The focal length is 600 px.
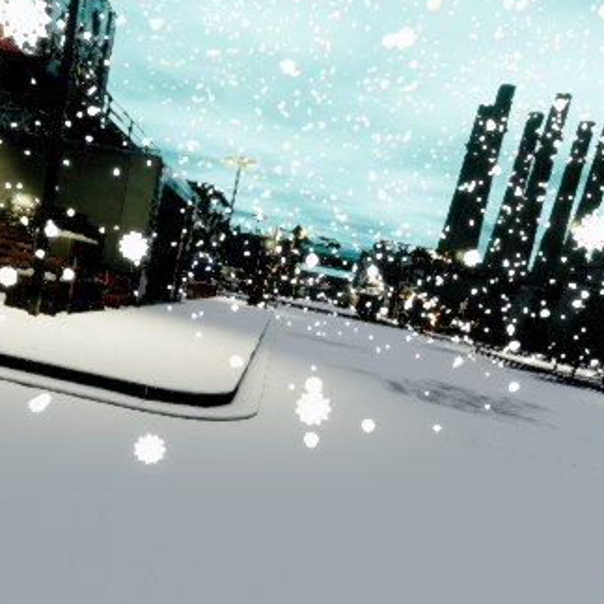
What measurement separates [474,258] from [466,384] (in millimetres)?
14584

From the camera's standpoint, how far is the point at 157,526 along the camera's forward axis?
3.87 metres

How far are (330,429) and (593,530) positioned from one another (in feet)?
10.9

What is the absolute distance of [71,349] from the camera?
8.76 metres

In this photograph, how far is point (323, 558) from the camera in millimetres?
4080

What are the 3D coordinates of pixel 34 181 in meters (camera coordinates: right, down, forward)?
(-9.05, -4.01, 19.75)

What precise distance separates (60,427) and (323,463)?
289 cm

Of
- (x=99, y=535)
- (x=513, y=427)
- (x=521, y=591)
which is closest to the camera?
(x=99, y=535)

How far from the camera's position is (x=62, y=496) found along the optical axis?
3.96m

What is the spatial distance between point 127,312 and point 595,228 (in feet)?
53.3

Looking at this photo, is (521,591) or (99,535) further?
(521,591)

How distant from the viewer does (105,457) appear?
5.01 metres

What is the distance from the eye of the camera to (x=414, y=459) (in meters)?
7.80

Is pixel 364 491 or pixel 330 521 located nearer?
pixel 330 521

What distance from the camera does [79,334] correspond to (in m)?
10.5

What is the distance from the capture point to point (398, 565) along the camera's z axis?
168 inches

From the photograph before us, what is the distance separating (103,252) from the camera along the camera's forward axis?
1987cm

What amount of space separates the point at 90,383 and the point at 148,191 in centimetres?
1334

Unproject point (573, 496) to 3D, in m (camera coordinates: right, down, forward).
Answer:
(3.31, 2.47, 7.77)

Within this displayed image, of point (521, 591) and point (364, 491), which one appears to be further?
point (364, 491)

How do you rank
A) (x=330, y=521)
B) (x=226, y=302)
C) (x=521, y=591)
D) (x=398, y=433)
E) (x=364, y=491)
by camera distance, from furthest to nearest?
(x=226, y=302) → (x=398, y=433) → (x=364, y=491) → (x=330, y=521) → (x=521, y=591)

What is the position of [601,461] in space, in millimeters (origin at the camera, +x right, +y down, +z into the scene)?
(5026, 2815, 10876)

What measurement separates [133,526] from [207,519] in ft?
2.12
